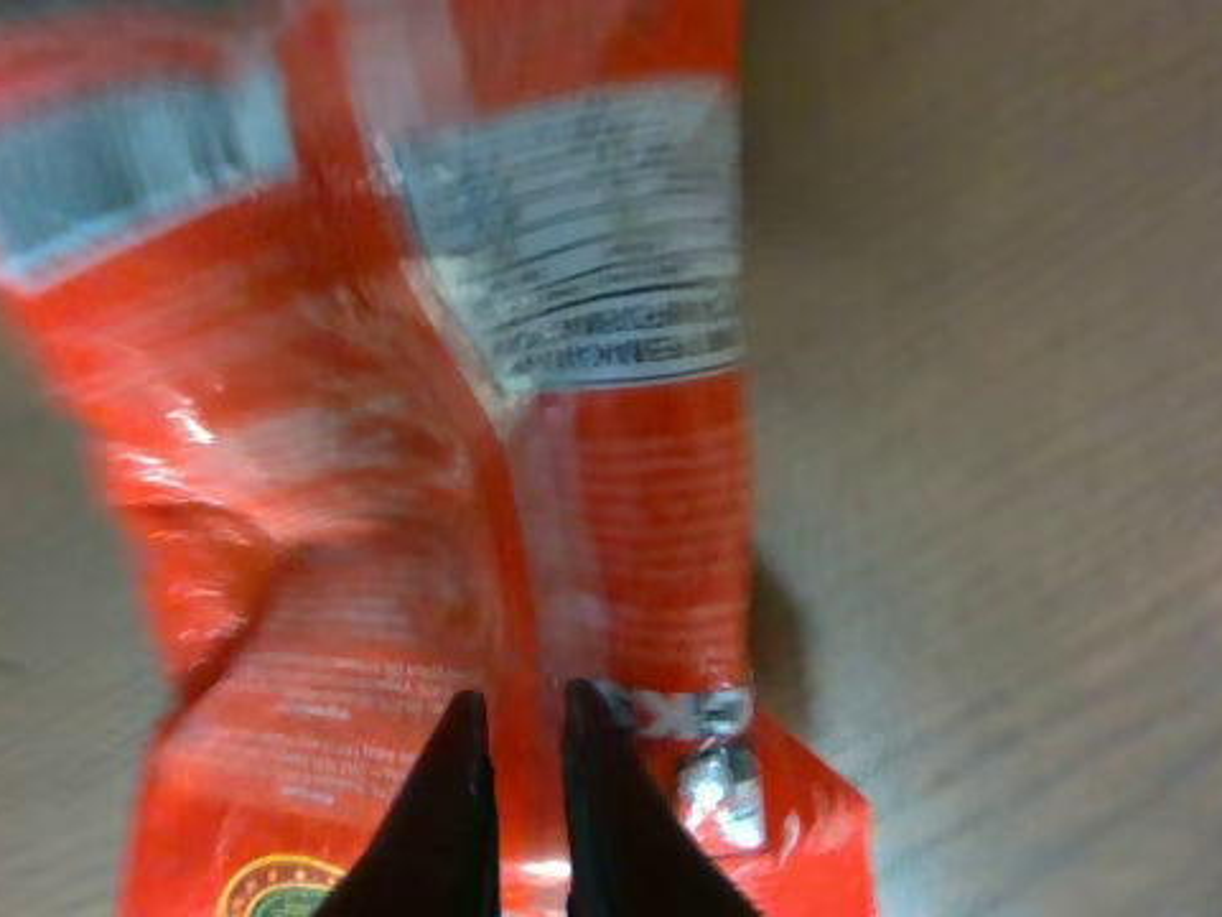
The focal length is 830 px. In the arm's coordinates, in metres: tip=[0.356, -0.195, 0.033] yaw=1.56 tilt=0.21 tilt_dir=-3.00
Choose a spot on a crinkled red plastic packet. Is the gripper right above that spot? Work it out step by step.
Crinkled red plastic packet: at (337, 436)
Spot straight below the gripper: (515, 606)
Gap right in the picture ≈ -0.027 m
Gap up in the picture ≈ 0.030 m
Picture right, in the arm's axes = (cos(yaw), sin(yaw)) = (cos(1.56), sin(1.56)) = (0.011, 1.000)
Picture up, in the arm's axes = (-sin(yaw), cos(yaw)) = (-1.000, 0.011)
Move = gap right × picture right + gap up × picture up = -0.027 × (0.011, 1.000) + 0.030 × (-1.000, 0.011) = (-0.030, -0.027) m
Target = tip + move = (0.356, -0.195) + (-0.030, -0.027) = (0.326, -0.222) m
Length of the move = √((-0.030)² + (-0.027)²) = 0.040 m
Lined up (within 0.02 m)? 0.040 ≥ 0.02, so no
